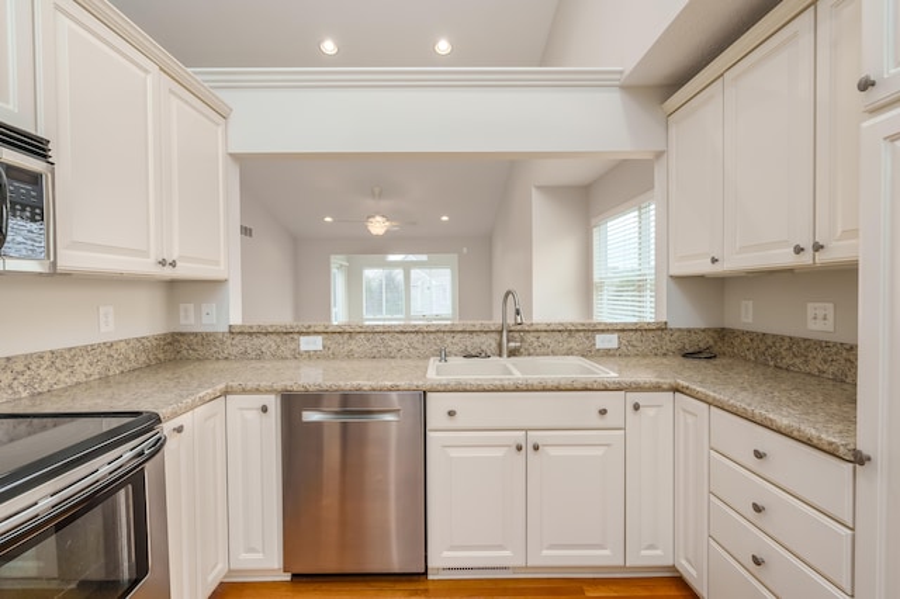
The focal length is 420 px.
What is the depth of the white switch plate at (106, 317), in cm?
175.3
